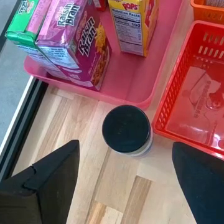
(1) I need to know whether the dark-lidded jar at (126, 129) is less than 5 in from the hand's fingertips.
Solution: Yes
